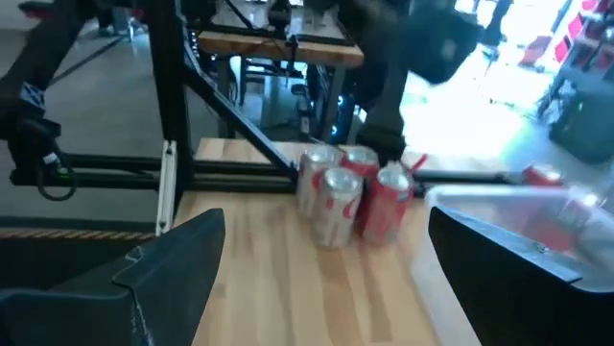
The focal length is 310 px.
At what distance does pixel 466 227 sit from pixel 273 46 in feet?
4.616

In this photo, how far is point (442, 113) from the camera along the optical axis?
120.03 inches

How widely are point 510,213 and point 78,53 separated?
361.1 centimetres

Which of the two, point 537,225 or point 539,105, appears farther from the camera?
point 539,105

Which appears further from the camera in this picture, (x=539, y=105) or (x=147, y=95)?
(x=539, y=105)

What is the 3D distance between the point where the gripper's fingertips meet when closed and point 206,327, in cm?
35.0

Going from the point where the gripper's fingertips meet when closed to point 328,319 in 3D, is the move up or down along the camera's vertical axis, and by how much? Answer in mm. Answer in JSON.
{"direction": "down", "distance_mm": 177}

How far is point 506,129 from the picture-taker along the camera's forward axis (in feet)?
9.653

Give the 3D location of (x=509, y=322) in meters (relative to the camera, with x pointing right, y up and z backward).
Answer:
(0.048, -0.035, -0.073)

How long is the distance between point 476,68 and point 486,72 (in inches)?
5.33

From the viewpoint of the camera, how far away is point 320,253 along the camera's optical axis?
0.500 meters

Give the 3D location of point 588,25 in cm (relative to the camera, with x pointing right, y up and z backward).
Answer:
(258.8, 134.1, -283.0)

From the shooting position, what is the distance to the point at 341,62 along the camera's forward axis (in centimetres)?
142.0

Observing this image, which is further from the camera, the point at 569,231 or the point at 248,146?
the point at 248,146

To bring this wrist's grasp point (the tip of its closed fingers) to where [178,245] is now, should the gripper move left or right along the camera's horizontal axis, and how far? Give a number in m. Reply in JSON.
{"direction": "left", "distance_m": 0.042}

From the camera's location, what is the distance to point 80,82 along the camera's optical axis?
2.422 meters

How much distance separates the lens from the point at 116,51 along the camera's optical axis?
3059mm

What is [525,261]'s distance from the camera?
67mm

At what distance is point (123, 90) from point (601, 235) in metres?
2.776

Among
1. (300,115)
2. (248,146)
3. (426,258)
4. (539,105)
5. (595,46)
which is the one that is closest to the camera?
(426,258)

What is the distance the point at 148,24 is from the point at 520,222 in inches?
24.68

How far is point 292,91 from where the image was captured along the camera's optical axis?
2461mm

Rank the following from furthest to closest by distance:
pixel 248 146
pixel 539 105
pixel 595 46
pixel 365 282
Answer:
pixel 539 105
pixel 595 46
pixel 248 146
pixel 365 282

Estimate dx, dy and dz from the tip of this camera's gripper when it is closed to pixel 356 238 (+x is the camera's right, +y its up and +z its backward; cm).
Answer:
(7.6, -9.5, -42.6)

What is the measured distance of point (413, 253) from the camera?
0.526 m

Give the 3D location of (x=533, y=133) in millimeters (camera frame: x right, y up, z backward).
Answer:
(2168, 372, -2935)

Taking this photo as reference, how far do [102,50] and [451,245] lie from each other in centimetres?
354.2
